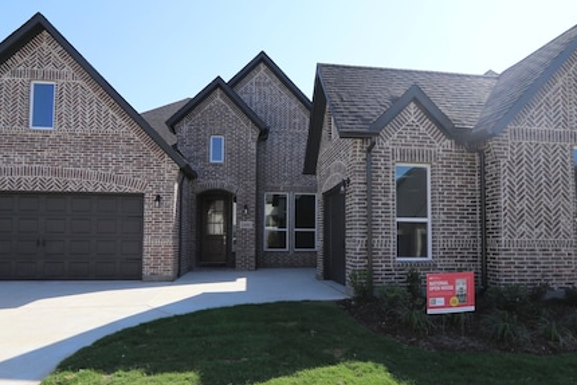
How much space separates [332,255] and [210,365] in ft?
22.9

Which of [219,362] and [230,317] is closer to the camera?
[219,362]

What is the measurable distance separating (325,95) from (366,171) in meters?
2.74

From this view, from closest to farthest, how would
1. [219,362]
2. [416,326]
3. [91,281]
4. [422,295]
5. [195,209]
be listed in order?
[219,362]
[416,326]
[422,295]
[91,281]
[195,209]

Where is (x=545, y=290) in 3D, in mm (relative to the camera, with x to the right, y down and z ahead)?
(4932, 1879, 7389)

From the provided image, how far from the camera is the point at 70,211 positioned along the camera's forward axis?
11.6 meters

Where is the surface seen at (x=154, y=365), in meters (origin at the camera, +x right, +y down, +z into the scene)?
(-1.47, 1.93, 4.49)

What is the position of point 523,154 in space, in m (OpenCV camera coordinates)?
(4.83, -0.76, 8.08)

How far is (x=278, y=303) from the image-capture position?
7523 mm

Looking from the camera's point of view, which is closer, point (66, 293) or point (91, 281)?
point (66, 293)

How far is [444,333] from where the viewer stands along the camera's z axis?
5732 millimetres

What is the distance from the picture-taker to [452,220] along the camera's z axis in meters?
8.50

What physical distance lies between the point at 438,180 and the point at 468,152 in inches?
38.1

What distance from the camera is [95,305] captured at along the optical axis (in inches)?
313

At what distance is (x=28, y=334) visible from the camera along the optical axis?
19.4ft

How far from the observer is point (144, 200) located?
38.6 ft

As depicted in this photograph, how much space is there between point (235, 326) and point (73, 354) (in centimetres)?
207

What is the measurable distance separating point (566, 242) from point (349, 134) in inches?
195

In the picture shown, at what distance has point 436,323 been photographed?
5.95 m

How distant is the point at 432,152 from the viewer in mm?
8607

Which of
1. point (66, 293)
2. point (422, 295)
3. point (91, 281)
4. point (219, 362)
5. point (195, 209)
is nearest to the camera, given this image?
point (219, 362)

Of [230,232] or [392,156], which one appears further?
[230,232]

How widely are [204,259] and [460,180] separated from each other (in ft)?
35.3
